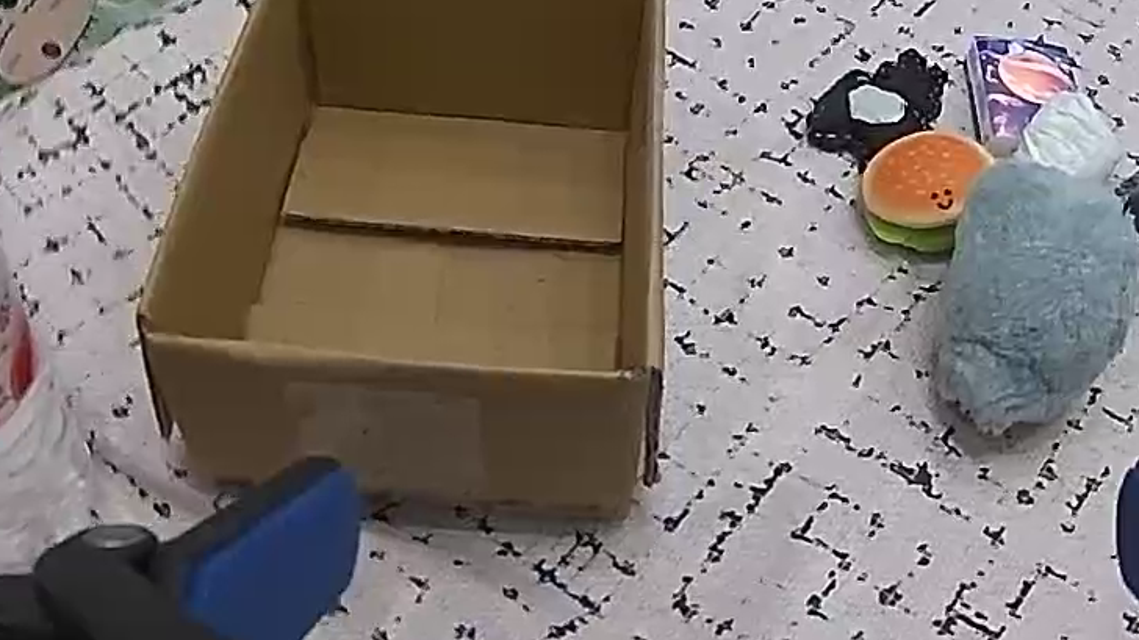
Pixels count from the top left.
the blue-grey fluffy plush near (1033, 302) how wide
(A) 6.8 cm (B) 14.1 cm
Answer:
A
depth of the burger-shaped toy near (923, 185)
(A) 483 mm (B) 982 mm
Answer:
A
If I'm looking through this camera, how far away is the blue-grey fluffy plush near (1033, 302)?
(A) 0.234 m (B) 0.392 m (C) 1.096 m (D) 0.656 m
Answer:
B
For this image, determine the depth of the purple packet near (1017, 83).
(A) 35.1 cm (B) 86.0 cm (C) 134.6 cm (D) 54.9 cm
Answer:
D
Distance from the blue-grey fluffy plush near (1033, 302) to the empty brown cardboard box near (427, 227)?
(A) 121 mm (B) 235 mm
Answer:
B
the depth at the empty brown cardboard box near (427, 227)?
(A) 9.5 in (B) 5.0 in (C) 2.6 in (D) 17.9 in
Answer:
D
